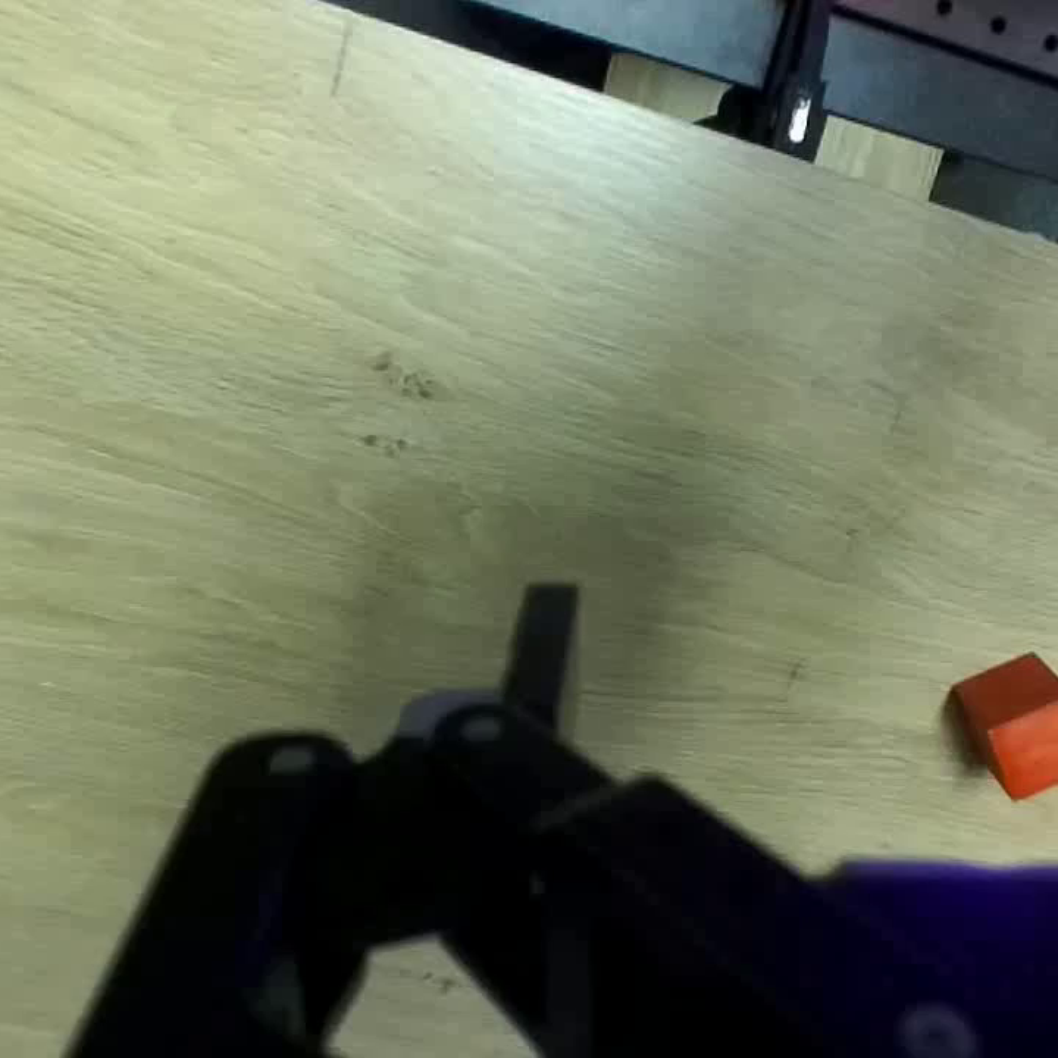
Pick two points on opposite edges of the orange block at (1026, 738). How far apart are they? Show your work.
True span ≈ 5.7 cm
Endpoints: (995, 665), (1048, 790)
Apparent span = √((1048 − 995)² + (790 − 665)²) = 136 px
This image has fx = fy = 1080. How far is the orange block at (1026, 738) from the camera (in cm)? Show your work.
Depth = focal length × true span / apparent span = 1080 × 5.7 / 136 = 45.3 cm
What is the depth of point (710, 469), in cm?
43.8
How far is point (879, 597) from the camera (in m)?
0.465
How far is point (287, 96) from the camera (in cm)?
37.8
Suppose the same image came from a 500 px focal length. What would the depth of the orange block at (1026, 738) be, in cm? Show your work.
Depth = focal length × true span / apparent span = 500 × 5.7 / 136 = 21.0 cm
